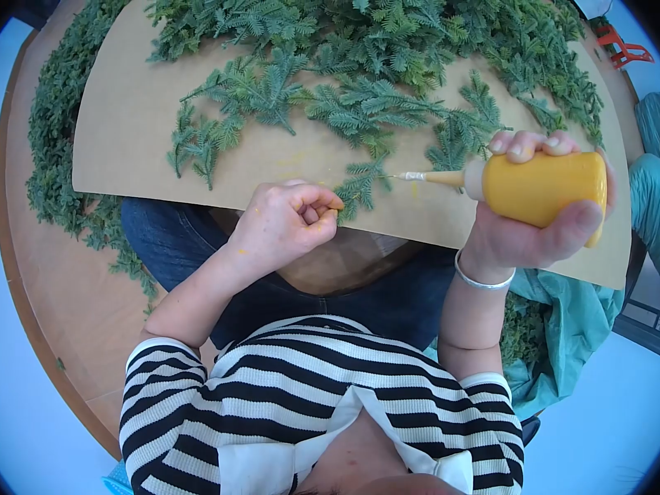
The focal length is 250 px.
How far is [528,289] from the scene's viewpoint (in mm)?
501

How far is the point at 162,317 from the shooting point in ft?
0.80

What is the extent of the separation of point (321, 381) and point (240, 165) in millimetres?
241

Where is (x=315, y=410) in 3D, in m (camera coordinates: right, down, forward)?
(-0.011, 0.140, 0.186)

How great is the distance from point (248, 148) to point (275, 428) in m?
0.27

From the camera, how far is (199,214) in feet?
1.22

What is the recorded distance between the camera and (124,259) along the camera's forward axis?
445mm

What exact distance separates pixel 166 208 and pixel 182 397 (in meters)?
0.28

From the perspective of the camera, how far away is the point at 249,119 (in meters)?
0.25

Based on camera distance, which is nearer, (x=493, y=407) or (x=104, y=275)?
(x=493, y=407)

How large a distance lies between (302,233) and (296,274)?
314 millimetres

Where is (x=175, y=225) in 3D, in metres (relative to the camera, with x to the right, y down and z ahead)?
(-0.232, -0.035, 0.332)

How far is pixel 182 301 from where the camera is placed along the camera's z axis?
0.24 m

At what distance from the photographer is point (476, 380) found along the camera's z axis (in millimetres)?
221

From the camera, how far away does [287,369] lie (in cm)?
20.4

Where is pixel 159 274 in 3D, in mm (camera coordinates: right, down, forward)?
(-273, 42, 338)

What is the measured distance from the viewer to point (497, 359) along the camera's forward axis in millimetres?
251

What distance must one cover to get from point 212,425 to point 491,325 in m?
0.28

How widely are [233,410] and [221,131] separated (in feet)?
0.86
